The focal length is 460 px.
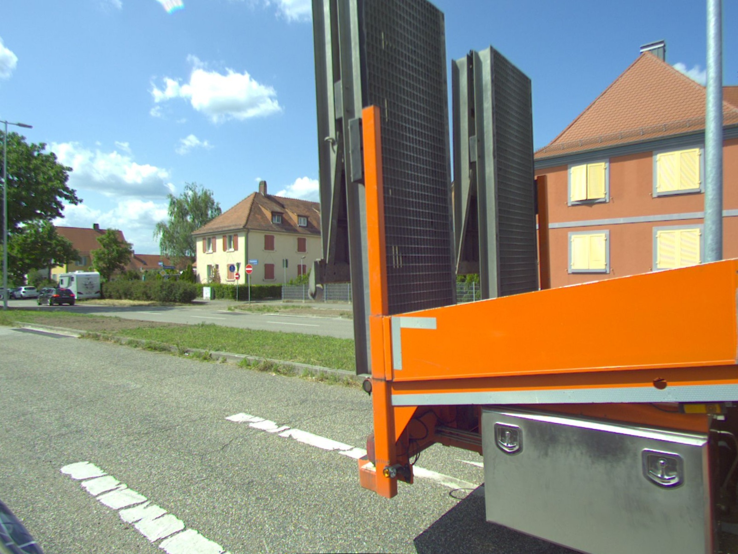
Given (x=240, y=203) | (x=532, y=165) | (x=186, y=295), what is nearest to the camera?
(x=532, y=165)

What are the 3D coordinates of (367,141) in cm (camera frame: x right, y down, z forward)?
(-1, -62, 216)

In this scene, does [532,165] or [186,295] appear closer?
[532,165]

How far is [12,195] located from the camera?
2497cm

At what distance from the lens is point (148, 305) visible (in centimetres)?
3517

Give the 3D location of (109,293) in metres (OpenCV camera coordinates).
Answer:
(-24.57, 1.49, 42.79)

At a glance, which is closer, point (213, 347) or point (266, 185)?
point (213, 347)

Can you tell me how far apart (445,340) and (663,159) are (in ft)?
38.3

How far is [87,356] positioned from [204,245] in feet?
126

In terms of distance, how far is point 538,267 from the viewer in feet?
13.5

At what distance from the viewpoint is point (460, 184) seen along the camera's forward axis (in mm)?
40073

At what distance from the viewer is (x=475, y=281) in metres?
23.5

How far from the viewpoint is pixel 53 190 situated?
2715 centimetres

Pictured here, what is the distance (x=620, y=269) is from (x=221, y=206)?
62.8 m

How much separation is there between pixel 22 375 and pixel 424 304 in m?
20.0

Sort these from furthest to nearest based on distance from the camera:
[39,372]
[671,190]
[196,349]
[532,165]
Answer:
[671,190] > [196,349] > [39,372] > [532,165]

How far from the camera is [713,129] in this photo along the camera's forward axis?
17.0ft

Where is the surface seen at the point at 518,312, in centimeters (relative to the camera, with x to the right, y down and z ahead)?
(118, 28, 370)

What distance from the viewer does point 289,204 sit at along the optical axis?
50.4 metres

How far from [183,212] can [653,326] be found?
59716mm

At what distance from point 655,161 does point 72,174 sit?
101ft

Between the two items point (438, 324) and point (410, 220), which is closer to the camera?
point (438, 324)

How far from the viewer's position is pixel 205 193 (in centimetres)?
5869
